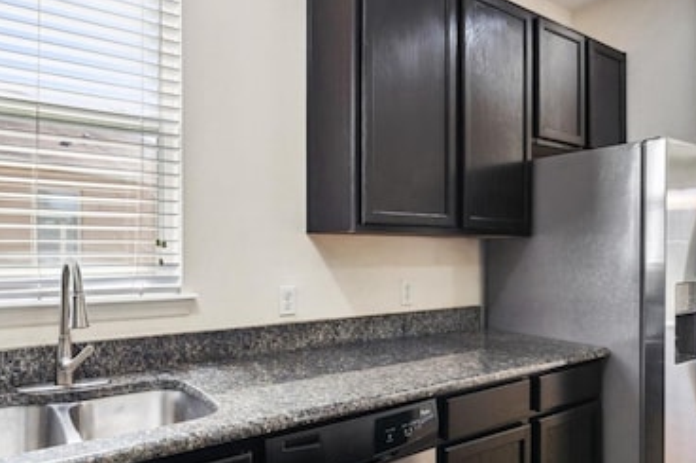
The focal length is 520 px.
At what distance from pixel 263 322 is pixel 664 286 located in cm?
156

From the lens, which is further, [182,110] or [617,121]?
[617,121]

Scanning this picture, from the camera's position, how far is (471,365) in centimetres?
189

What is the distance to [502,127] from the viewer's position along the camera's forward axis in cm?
241

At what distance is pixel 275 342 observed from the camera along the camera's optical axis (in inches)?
78.5

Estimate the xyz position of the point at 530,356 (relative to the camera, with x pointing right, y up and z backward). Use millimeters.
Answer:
(695, -488, -2089)

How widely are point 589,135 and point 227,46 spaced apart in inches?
76.9

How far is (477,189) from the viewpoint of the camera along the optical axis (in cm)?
230

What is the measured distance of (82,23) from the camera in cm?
164

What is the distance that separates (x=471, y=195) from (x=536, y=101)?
2.15 feet

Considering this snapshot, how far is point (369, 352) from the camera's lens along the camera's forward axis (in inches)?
81.8

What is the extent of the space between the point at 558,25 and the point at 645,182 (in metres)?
0.97

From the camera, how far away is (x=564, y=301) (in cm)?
243

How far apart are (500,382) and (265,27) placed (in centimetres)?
157

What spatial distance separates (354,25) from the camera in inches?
75.3

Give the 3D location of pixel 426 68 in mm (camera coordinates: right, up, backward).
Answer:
(293, 630, -2100)

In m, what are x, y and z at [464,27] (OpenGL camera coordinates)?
(0.46, 0.84, -2.24)

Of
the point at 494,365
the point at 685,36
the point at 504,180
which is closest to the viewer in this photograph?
the point at 494,365

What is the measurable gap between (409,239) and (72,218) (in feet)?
4.83

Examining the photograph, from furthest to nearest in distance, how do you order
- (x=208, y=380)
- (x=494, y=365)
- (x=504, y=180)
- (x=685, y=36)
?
(x=685, y=36) > (x=504, y=180) > (x=494, y=365) > (x=208, y=380)

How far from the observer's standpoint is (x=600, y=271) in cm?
231

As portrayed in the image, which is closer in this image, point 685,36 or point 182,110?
point 182,110

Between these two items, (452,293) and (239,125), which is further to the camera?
(452,293)
